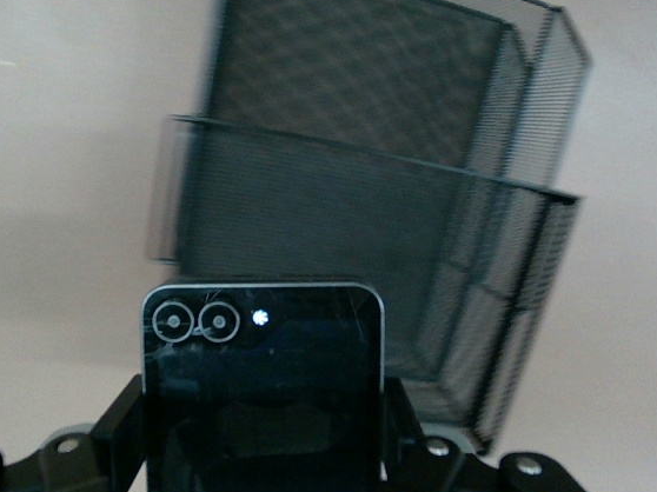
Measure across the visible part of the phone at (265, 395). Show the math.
Actual span ~ 7.3 cm
Edges: (145, 395), (380, 395)
Span in pixels = 380 - 145 = 235 px
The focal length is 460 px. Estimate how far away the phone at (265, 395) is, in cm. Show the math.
Distance from the camera = focal length * actual span / span in pixels = 460 * 7.3 / 235 = 14.3 cm
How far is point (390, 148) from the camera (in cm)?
41.8
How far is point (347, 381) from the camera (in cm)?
14.1
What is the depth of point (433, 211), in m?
0.41
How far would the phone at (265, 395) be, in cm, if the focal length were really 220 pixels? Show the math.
Distance from the camera = focal length * actual span / span in pixels = 220 * 7.3 / 235 = 6.8 cm
